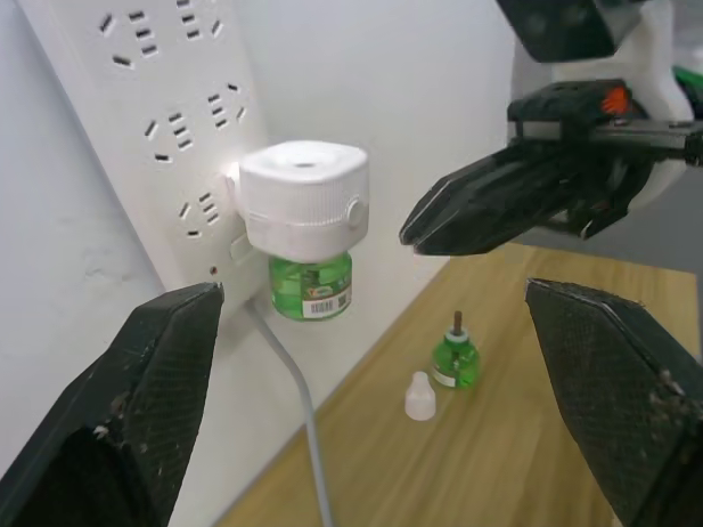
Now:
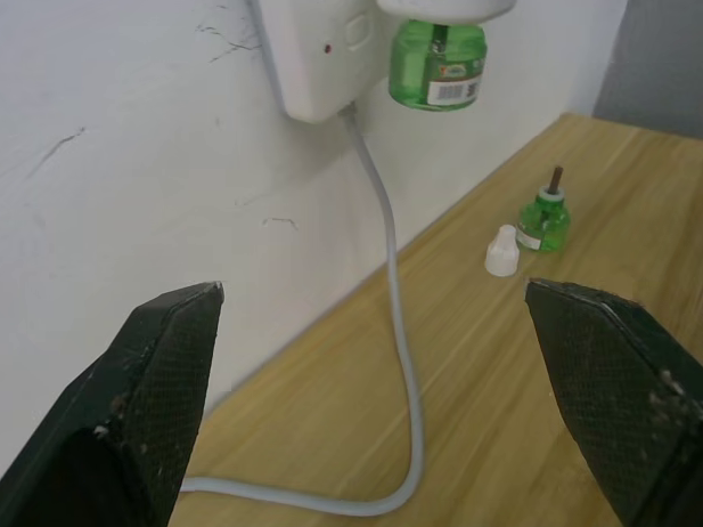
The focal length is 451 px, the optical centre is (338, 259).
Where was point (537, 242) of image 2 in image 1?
[452, 380]
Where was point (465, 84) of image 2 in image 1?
[334, 299]
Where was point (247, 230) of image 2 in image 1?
hidden
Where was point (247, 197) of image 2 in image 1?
hidden
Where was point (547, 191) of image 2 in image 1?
[452, 332]
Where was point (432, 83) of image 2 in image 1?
[304, 302]
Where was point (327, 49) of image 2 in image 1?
[213, 270]
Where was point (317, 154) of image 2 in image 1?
[220, 344]
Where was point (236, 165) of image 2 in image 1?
hidden
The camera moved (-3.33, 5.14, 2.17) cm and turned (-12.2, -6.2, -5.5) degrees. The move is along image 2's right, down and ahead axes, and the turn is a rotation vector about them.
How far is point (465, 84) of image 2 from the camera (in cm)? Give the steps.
In image 1: (334, 299)
Lens distortion: small
With the camera's turn undone = (334, 299) rotated by (12.2, 6.2, 5.5) degrees = (384, 204)
Disparity in y = 204 - 84 = 120 px
Pixels from centre = 204 - 259 = -55 px
Depth = (focal length · move down - pixels from centre · move ahead) / disparity = (451 · 5.14 - (-55) · 2.17) / 120 = (2318.14 - (-119.35)) / 120 = 2437.49 / 120 = 20.3 cm
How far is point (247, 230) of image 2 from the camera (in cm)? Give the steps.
In image 1: hidden, so can't triangulate
Depth ≈ 26.3 cm
